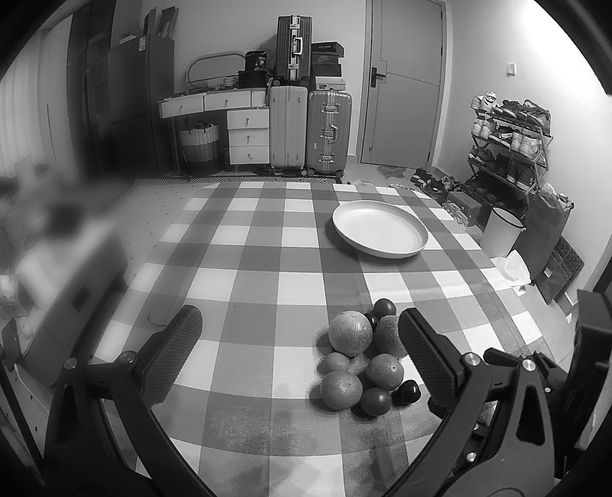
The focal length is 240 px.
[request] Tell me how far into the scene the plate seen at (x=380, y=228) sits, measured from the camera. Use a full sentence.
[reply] The z-distance from the camera to the plate seen at (x=380, y=228) is 462 millimetres.
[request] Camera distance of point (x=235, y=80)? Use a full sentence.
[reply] In this image, the depth of point (x=235, y=80) is roughly 1628 millimetres.
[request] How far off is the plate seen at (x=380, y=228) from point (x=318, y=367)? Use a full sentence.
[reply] The distance from point (x=318, y=367) to the plate seen at (x=380, y=228) is 317 millimetres.
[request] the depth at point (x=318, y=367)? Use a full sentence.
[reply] Point (x=318, y=367) sits 231 millimetres from the camera.
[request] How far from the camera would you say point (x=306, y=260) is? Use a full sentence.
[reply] As far as I can tell, point (x=306, y=260) is 383 millimetres from the camera.
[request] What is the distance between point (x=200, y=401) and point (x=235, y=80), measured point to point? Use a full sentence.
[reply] The direct distance between point (x=200, y=401) and point (x=235, y=80) works out to 2157 millimetres.
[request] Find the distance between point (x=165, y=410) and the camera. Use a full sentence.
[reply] In this image, the depth of point (x=165, y=410) is roughly 166 millimetres.
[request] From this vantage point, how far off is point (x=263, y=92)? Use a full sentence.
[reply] The camera sees point (x=263, y=92) at a depth of 1580 millimetres.
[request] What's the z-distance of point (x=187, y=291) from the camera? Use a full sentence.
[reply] As far as I can tell, point (x=187, y=291) is 310 millimetres from the camera.
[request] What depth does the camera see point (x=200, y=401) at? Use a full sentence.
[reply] Relative to the camera, point (x=200, y=401) sits at a depth of 185 millimetres.
